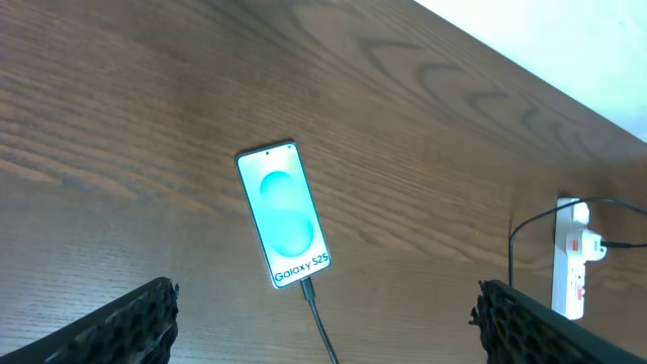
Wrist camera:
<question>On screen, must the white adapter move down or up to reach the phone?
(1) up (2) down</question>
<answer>1</answer>
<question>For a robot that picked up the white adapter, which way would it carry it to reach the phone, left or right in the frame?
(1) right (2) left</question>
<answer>2</answer>
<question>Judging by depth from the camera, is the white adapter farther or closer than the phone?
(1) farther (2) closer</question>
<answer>1</answer>
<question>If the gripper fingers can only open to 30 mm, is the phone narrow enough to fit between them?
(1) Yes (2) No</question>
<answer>2</answer>
